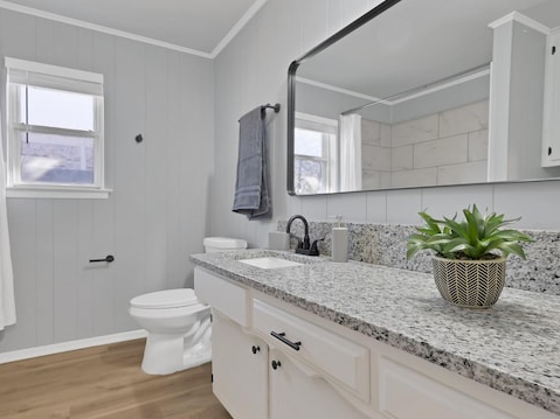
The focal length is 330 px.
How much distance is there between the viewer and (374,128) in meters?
1.48

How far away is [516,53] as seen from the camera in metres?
1.05

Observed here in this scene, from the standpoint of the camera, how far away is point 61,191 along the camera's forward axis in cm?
231

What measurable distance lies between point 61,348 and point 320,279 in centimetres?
227

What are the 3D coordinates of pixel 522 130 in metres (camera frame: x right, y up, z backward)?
(0.70, 0.23, -1.02)

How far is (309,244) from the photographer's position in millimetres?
1682

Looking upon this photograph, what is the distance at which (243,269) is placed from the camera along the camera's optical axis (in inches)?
49.9

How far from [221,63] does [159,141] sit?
87cm

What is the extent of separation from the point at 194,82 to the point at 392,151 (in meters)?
2.15

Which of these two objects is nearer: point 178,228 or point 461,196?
point 461,196

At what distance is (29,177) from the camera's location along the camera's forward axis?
2262 millimetres

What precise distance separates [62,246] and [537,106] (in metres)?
2.75

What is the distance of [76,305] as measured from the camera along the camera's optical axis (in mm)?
2363

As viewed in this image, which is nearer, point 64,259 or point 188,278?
point 64,259

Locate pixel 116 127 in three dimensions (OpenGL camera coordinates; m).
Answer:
(-1.30, 0.65, -2.55)

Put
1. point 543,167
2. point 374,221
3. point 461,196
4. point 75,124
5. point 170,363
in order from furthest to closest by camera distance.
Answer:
point 75,124 > point 170,363 > point 374,221 > point 461,196 > point 543,167

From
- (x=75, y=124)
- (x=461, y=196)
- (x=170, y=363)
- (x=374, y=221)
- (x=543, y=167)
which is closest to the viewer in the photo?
(x=543, y=167)

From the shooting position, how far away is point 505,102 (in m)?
1.05

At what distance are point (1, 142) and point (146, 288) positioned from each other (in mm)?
1436

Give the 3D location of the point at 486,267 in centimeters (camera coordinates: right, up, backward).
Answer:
(45, -13, -76)

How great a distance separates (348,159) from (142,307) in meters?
1.50

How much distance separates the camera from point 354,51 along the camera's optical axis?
158cm

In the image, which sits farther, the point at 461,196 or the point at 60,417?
the point at 60,417
